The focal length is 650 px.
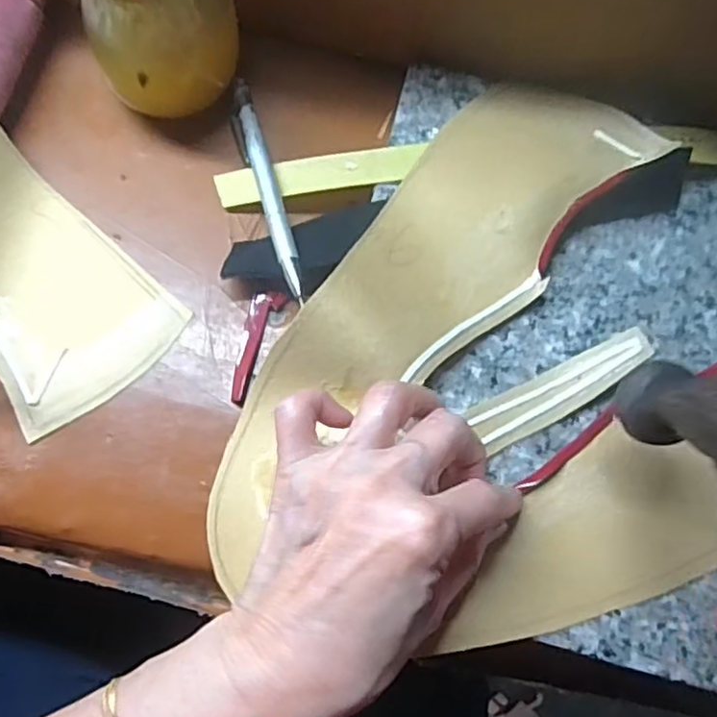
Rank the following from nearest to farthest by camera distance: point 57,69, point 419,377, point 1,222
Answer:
point 419,377, point 1,222, point 57,69

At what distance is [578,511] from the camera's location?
0.955ft

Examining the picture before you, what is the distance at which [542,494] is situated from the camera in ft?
0.962

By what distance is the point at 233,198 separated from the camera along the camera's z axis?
345 mm

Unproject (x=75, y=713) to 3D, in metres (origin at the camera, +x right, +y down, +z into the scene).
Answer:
(-0.104, 0.131, 0.221)

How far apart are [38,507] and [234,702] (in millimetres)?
149

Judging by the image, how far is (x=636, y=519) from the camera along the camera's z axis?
0.951ft

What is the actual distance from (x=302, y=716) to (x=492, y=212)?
0.765 feet

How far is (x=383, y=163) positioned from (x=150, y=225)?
12.2 centimetres

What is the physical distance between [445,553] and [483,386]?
110 mm

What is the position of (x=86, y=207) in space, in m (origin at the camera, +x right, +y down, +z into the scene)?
(-0.142, -0.077, 0.337)

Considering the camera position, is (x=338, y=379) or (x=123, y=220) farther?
(x=123, y=220)

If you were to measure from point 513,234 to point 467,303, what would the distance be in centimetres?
4.1

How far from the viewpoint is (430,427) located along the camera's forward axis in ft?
0.813

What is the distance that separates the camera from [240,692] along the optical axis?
0.208m

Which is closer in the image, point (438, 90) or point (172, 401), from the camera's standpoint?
point (172, 401)

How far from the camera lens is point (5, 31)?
1.069 ft

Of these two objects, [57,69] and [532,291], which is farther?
[57,69]

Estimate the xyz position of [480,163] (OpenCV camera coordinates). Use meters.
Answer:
(0.056, -0.090, 0.326)

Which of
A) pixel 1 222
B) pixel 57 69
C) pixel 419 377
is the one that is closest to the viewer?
pixel 419 377

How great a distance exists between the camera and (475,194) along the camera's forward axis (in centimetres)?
32.2

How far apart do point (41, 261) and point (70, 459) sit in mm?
103

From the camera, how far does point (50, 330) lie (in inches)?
12.48
